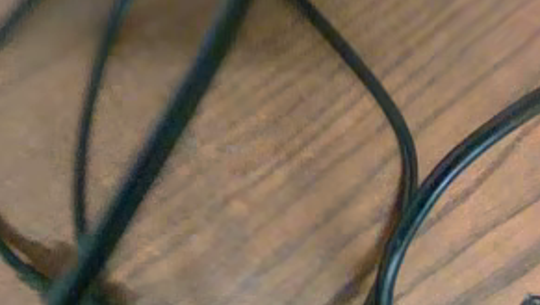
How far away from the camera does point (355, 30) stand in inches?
8.35

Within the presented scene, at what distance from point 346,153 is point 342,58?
0.032m

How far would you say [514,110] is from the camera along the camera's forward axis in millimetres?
212

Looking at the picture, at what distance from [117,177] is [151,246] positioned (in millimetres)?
26

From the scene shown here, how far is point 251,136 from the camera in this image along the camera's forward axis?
0.208 metres

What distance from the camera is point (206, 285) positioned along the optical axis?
20.3 cm

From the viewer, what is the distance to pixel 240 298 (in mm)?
203

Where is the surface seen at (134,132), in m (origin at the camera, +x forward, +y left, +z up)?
(0.206, 0.047, 0.007)

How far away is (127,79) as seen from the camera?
207mm

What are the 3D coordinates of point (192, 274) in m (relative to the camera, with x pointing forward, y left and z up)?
(0.203, 0.027, -0.041)

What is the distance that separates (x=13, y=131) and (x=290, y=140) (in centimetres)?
9.7

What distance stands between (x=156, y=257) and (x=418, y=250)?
87mm

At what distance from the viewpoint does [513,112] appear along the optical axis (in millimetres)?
212

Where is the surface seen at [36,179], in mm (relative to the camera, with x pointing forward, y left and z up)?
(203, 82, -9)

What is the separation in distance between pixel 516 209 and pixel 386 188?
42 mm

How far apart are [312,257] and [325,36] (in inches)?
2.97

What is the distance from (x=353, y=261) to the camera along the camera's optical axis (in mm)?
206

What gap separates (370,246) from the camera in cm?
20.6
